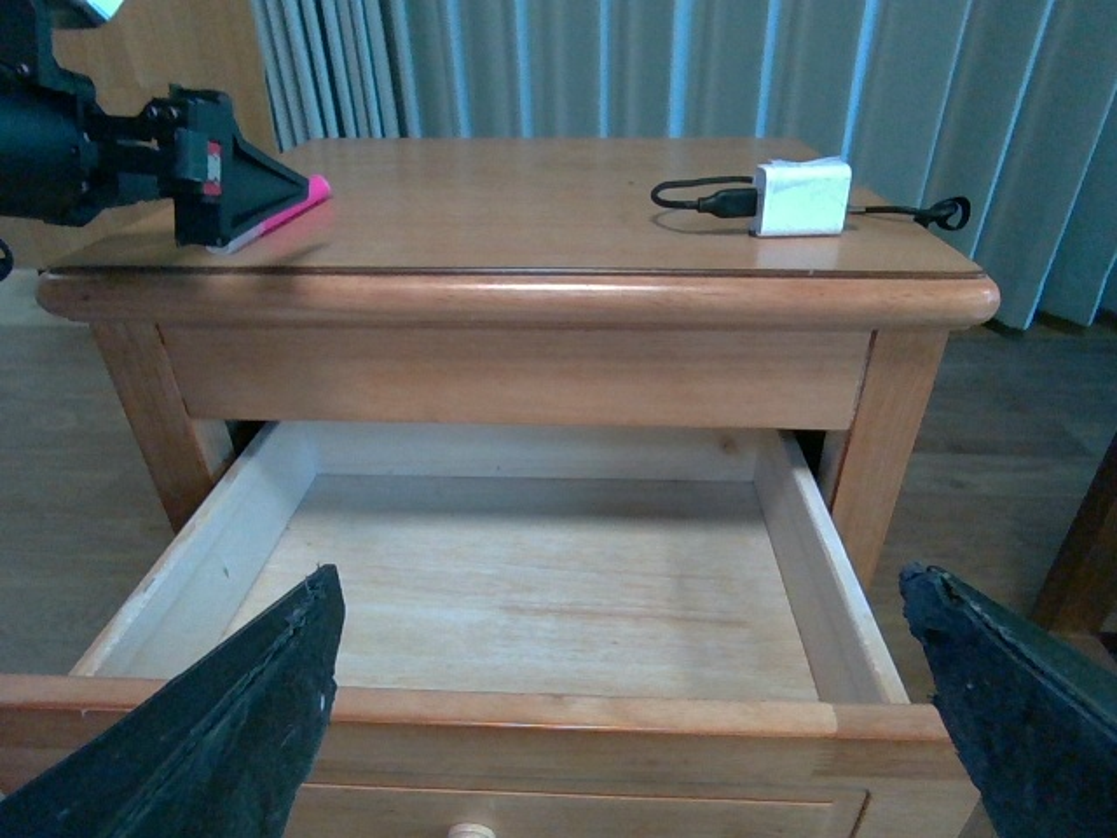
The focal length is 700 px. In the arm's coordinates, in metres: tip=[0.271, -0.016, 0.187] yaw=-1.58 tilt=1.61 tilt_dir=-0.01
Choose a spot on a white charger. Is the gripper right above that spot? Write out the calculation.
White charger: at (803, 196)
Spot straight below the gripper: below the picture
Error right in the picture ~ 0.122 m
Error up in the picture ~ 0.311 m
Picture right, in the arm's axes = (cos(yaw), sin(yaw)) = (cos(-1.58), sin(-1.58)) = (-0.009, -1.000)
Picture up, in the arm's axes = (-sin(yaw), cos(yaw)) = (1.000, -0.009)
Move = error right * picture right + error up * picture up = 0.122 * (-0.009, -1.000) + 0.311 * (1.000, -0.009) = (0.310, -0.125) m
Target = tip + move = (0.271, -0.016) + (0.310, -0.125) = (0.581, -0.141) m
Length of the move = sqrt(0.310**2 + (-0.125)**2) = 0.334 m
Lined up (within 0.02 m)? 0.334 >= 0.02, so no
